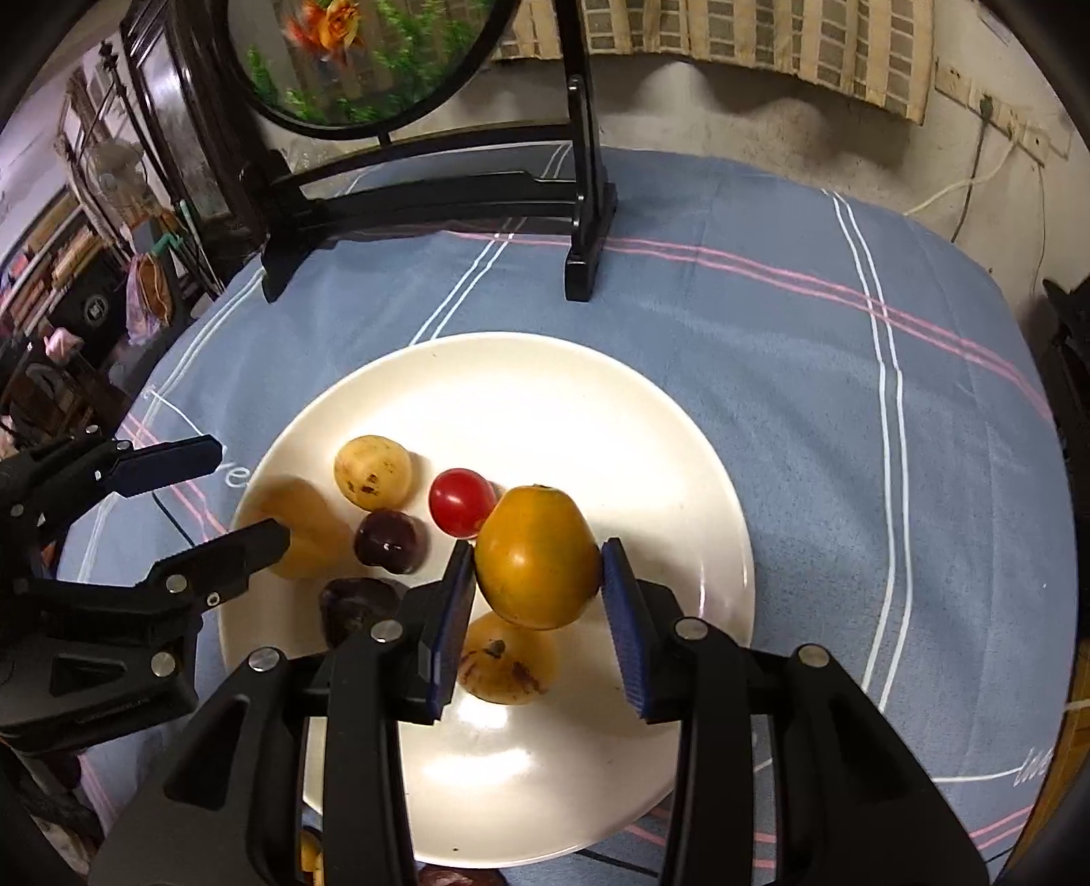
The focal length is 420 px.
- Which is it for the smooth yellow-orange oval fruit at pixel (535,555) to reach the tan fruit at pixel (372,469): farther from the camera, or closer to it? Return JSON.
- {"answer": "farther"}
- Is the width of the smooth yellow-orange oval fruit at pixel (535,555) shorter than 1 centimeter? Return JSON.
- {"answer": false}
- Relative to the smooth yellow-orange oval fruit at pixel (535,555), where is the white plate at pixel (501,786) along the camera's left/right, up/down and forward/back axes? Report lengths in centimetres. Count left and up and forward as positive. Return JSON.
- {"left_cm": 1.5, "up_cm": -11.3, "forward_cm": 2.9}
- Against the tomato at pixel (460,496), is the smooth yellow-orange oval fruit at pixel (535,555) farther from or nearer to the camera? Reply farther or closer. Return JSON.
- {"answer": "closer"}
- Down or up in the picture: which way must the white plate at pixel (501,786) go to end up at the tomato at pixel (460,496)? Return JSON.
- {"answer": "up"}
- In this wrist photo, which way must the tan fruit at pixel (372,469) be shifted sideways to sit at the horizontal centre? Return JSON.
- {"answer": "right"}
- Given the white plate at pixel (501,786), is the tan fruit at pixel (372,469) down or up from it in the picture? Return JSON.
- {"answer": "up"}
